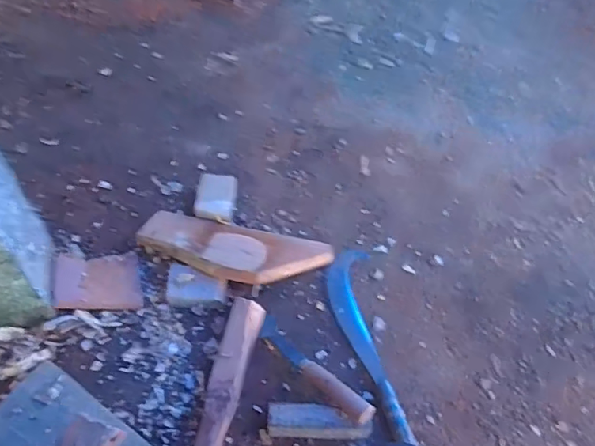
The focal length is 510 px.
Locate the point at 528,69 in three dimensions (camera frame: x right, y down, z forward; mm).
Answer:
(618, -402, 1429)

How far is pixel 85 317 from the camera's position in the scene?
0.846 metres

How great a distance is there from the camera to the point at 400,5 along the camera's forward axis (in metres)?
1.610

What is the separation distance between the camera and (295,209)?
42.29 inches

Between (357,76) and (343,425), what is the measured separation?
0.920 meters

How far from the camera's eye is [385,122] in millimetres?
1271

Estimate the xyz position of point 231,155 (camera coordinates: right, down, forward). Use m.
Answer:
(-0.149, -0.146, 1.153)

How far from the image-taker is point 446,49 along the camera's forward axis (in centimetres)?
146.4

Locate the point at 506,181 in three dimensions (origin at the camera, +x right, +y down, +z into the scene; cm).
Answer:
(46.6, -8.7, 116.2)

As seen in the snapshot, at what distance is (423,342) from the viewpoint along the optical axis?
0.897 metres

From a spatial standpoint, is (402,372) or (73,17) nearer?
(402,372)

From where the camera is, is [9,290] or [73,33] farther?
[73,33]

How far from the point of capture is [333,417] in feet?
2.508

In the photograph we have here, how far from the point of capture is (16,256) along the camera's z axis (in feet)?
2.314

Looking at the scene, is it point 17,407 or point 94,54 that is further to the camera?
point 94,54

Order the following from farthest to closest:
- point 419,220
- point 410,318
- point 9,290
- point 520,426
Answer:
point 419,220, point 410,318, point 520,426, point 9,290

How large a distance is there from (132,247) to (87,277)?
0.123 m

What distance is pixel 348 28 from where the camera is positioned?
150.2 cm

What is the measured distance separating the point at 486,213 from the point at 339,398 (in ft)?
1.793

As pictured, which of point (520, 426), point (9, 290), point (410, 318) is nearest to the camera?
point (9, 290)

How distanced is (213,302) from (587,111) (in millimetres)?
1087

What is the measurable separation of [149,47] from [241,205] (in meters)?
0.576

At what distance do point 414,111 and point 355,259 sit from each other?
0.486 meters
